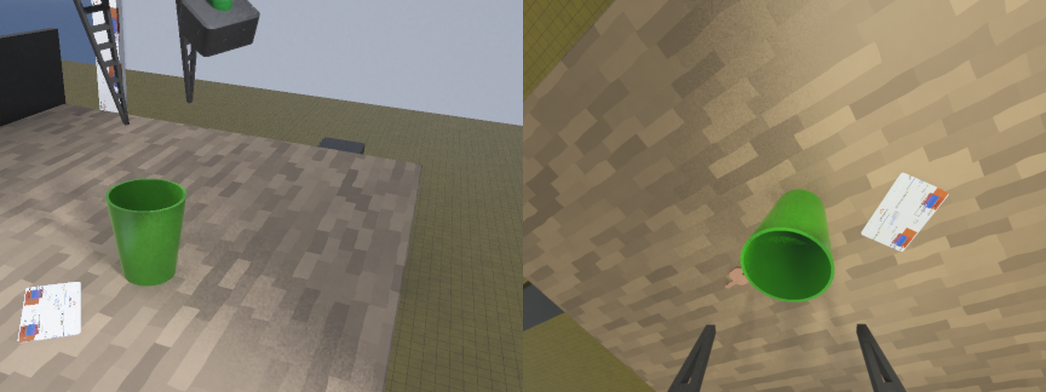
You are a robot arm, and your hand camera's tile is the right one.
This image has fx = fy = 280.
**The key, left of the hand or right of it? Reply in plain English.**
Should be left.

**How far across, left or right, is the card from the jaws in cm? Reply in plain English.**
My estimate is 12.9 centimetres right.

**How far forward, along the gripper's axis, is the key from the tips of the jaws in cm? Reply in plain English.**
The key is 23.7 centimetres ahead.

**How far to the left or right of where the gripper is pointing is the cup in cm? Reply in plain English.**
It comes to 0.5 centimetres right.

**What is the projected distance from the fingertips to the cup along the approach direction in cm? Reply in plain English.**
17.8 centimetres ahead.

